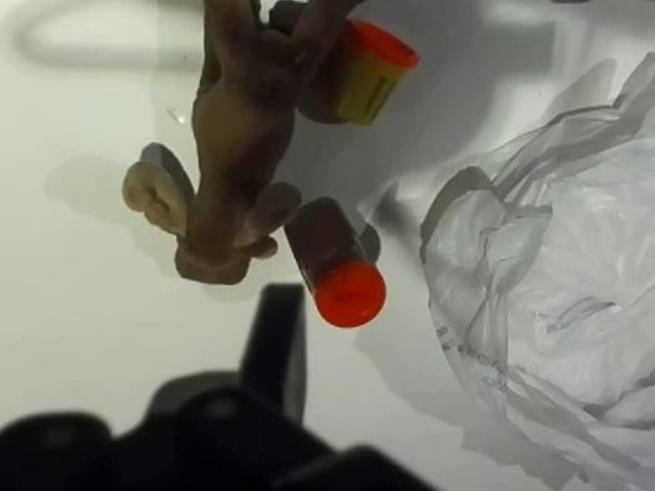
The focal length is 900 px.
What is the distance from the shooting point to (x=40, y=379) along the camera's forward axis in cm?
66.0

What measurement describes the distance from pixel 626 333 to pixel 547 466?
155mm

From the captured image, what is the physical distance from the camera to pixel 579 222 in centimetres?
63.1

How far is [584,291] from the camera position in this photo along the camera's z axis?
65.1 cm

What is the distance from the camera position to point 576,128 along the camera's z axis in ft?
2.122

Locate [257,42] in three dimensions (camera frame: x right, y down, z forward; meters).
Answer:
(-0.041, -0.118, 0.522)

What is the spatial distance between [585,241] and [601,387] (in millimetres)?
136

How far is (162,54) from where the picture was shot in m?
0.585

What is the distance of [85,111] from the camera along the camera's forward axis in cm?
59.1

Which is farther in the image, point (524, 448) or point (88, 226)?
point (524, 448)

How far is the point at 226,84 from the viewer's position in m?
0.535

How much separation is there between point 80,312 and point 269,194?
177mm

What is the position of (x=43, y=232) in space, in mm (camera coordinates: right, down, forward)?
(-189, -9, 619)

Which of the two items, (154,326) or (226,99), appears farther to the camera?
(154,326)

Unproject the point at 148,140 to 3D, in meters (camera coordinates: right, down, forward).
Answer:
(-0.118, -0.071, 0.606)

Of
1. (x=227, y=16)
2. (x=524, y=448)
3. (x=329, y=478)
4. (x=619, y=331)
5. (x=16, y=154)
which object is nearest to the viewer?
(x=329, y=478)

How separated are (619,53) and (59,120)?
39.0 cm

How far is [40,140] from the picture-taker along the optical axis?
59.4cm

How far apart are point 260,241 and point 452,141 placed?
6.49 inches

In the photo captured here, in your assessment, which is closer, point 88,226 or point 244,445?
point 244,445

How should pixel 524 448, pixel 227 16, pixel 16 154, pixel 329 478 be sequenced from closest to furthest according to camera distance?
pixel 329 478, pixel 227 16, pixel 16 154, pixel 524 448

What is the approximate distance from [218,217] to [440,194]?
179 mm

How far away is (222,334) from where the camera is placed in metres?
0.669
